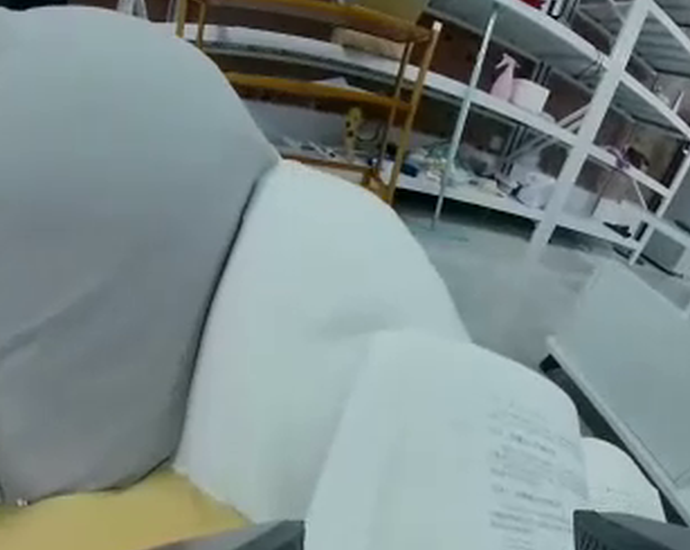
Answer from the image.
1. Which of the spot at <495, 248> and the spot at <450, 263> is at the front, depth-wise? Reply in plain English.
It looks like the spot at <450, 263> is nearer.
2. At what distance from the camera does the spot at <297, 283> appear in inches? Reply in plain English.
Approximately 8.8 in.
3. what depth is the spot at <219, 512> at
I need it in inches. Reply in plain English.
I'd say 7.2 in.
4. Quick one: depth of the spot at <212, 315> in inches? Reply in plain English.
About 8.7 in.
